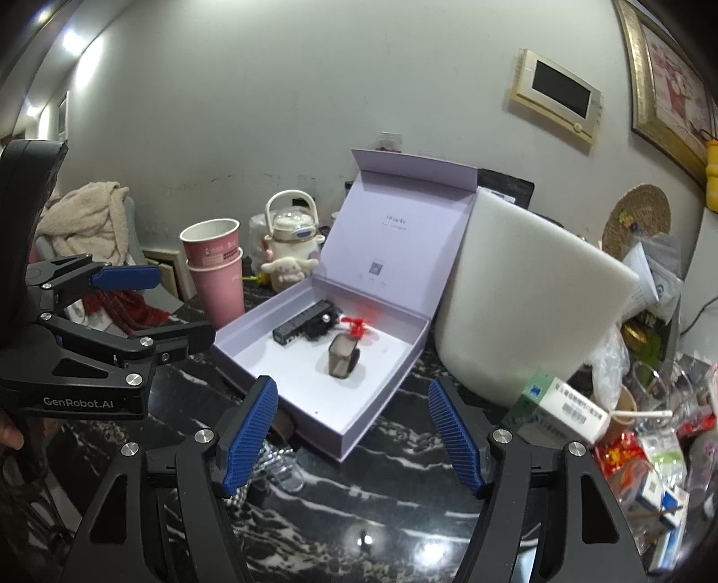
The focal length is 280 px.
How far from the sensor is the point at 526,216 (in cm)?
23.5

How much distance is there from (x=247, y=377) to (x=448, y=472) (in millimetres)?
252

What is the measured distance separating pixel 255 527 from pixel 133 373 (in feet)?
0.71

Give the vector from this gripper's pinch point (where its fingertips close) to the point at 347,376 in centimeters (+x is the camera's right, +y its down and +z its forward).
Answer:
(-1.0, 5.9, 23.5)

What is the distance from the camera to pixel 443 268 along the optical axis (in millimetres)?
393

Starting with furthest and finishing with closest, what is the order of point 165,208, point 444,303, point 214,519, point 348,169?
point 165,208, point 348,169, point 444,303, point 214,519

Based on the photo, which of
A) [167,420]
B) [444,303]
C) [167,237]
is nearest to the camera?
[167,420]

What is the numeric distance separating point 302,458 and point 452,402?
234 mm

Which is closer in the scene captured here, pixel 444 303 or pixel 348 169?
pixel 444 303

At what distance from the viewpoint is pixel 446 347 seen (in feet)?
1.27

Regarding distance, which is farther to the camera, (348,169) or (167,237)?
(167,237)

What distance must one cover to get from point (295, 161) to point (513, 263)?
59.1 cm

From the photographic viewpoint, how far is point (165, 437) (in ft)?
0.83

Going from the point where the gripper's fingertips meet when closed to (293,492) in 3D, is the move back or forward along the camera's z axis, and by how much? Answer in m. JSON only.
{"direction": "forward", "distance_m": 0.100}

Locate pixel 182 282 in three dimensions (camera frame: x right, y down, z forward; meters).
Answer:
(-0.704, -0.098, 0.975)

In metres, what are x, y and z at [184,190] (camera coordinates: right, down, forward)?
(-0.588, -0.399, 0.765)

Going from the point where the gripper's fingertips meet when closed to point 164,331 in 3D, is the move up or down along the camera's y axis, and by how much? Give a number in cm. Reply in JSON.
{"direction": "up", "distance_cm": 2.4}

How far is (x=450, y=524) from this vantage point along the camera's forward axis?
0.657ft

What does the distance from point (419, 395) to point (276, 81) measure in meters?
0.78

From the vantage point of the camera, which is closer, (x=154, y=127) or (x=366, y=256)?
(x=366, y=256)

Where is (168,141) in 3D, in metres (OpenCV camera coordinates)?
(-0.647, -0.577, 0.675)

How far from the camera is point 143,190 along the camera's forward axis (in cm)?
81.2

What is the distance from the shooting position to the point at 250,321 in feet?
1.28

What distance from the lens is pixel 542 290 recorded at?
240mm

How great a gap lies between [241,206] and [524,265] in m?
0.76

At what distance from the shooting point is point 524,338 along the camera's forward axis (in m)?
0.28

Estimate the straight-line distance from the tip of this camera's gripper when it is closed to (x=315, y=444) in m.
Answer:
0.19
